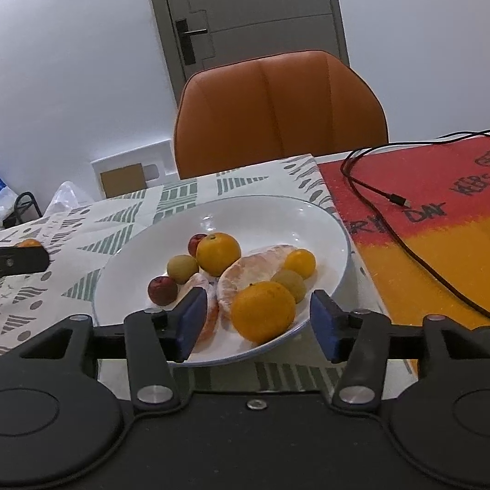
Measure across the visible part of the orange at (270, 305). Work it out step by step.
Real size ≈ 4.1 cm
Edges: (234, 328), (291, 294)
Apparent size = sqrt((291 - 234)^2 + (328 - 294)^2) = 66 px
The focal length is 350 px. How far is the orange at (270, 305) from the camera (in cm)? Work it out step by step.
Distance from the camera = focal length * real size / apparent size = 350 * 4.1 / 66 = 21.7 cm
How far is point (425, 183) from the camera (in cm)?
38.7
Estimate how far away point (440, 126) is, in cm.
94.3
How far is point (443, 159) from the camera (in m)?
0.438
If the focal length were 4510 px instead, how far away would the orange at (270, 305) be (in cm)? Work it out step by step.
Distance from the camera = focal length * real size / apparent size = 4510 * 4.1 / 66 = 280.2 cm
